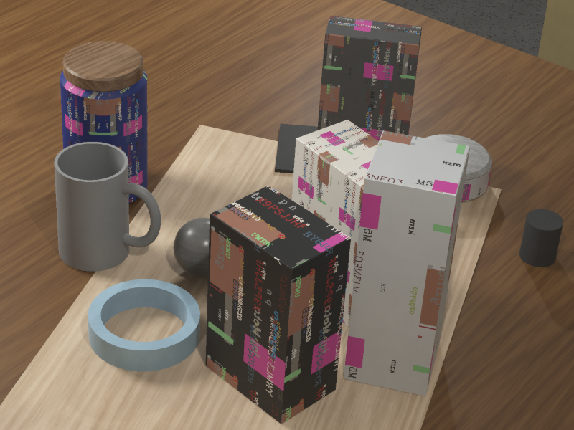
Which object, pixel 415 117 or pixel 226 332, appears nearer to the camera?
pixel 226 332

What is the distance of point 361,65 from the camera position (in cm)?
132.2

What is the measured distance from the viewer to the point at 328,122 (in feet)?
4.472

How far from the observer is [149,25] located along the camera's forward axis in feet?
5.604

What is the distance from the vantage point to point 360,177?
46.30 inches

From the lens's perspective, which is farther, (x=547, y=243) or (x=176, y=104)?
(x=176, y=104)

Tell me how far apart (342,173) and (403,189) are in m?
0.119

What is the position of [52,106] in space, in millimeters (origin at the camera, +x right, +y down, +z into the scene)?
(-261, -121, 1540)

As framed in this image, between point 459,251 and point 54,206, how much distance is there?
40.4cm

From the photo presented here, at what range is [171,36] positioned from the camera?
5.535 ft

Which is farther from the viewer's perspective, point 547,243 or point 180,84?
point 180,84

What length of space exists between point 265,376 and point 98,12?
739mm

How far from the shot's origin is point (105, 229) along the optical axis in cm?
127.7

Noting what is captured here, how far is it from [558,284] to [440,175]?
0.296 meters

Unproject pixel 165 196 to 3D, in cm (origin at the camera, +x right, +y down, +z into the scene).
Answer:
(-12.4, -1.9, 140.8)

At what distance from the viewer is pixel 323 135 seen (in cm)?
122.7

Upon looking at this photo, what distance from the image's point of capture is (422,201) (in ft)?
3.524

